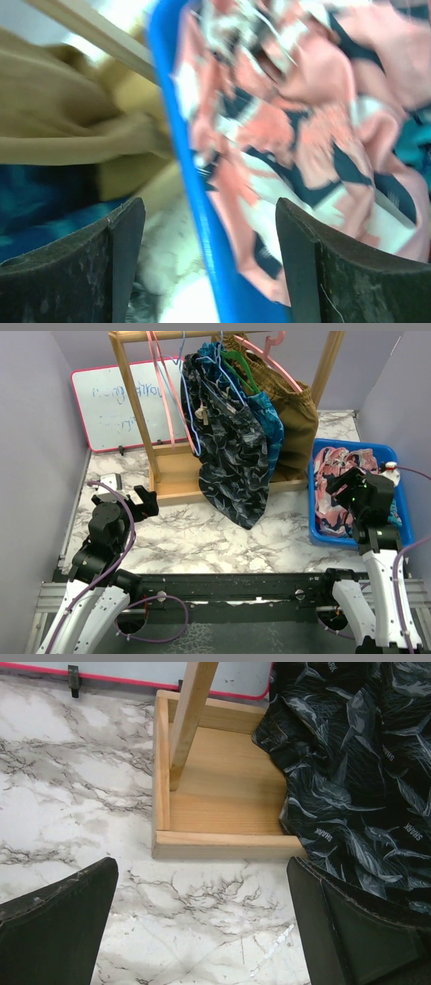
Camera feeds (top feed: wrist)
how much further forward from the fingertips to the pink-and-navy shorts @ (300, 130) roughly 3.4 in
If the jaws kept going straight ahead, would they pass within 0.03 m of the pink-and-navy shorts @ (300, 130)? no
